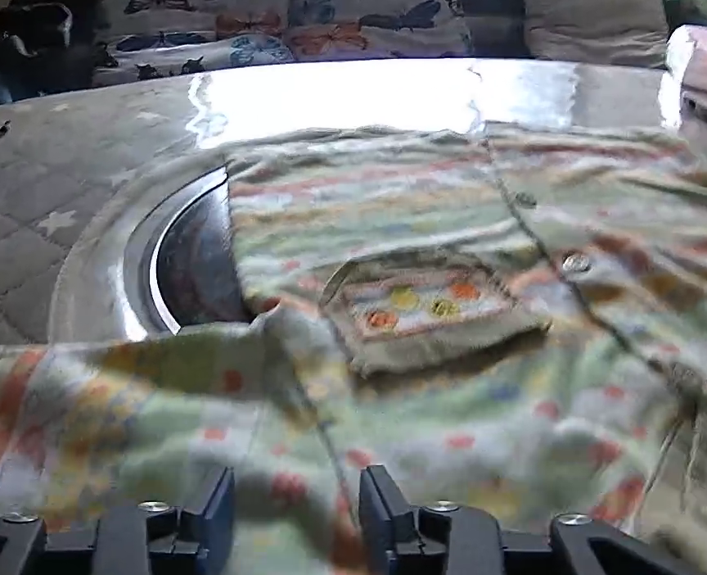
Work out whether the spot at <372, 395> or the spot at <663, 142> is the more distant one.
spot at <663, 142>
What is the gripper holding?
Nothing that I can see
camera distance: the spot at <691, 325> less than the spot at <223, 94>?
Yes
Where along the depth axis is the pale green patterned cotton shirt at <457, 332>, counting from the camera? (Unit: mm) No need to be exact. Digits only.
245
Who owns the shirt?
The photo doesn't show who owns it, so I can't tell.
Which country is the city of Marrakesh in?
Morocco
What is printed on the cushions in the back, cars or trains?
Neither, the cushions in the back have butterflies and other winged insects on them.
